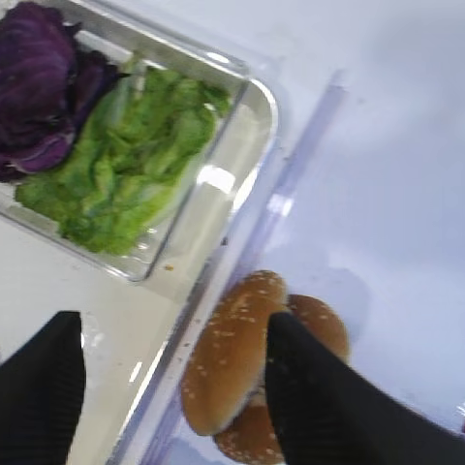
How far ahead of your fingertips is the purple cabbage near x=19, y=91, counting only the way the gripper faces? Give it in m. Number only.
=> 0.191
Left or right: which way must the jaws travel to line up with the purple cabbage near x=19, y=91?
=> left
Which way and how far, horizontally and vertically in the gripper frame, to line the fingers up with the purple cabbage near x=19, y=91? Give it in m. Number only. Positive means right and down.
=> -0.091, -0.040
